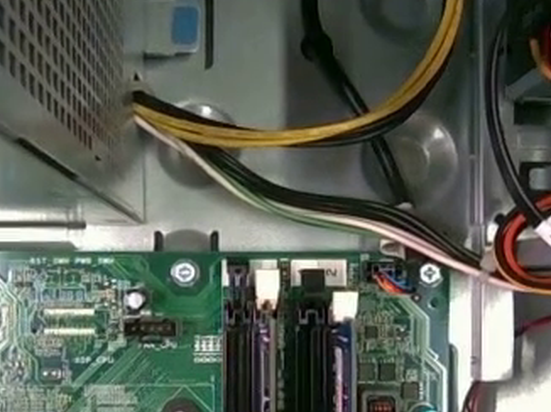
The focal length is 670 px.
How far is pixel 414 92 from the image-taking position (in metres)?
0.17

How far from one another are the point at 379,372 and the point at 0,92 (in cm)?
14.8

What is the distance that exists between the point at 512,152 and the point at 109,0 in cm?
12.9

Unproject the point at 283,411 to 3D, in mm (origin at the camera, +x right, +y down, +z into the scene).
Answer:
(2, 58, 184)

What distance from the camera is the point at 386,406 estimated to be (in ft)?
0.62

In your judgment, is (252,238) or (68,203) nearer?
(68,203)

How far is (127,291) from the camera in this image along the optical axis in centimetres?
19.5

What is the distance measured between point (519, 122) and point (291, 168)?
0.07 meters

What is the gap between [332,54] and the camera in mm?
216

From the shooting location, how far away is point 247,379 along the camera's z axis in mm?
186

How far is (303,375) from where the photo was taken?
18.5 cm

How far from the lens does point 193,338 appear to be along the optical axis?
0.639 ft

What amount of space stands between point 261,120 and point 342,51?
3.4cm

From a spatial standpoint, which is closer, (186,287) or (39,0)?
(39,0)

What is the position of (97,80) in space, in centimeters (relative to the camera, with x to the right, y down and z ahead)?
(-3.6, -2.5, 13.7)

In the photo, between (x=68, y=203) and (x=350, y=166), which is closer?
(x=68, y=203)

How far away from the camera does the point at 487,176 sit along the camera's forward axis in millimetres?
213

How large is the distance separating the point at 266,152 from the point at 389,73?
0.154 feet

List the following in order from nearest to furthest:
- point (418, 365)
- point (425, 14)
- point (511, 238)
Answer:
point (511, 238)
point (418, 365)
point (425, 14)

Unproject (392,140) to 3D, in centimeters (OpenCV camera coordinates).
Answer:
(3.6, -2.0, 21.6)

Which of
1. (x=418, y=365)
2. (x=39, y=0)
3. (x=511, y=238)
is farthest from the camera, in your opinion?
(x=418, y=365)

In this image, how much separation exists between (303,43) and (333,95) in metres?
0.02

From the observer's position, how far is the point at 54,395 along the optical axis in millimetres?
190
